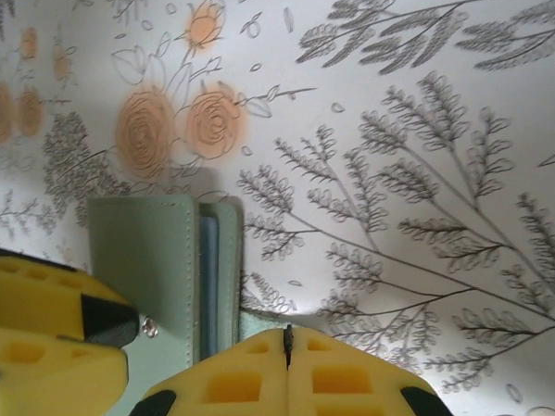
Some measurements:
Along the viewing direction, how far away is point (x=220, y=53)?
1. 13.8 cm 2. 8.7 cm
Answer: 1.
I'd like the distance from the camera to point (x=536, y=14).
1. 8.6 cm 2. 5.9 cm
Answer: 1.
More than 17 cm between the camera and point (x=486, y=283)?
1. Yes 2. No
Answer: 2.
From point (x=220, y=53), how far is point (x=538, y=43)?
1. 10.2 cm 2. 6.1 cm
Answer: 1.
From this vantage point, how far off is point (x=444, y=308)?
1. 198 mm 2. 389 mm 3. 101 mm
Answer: 3.
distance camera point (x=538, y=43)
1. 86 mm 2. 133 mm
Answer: 1.
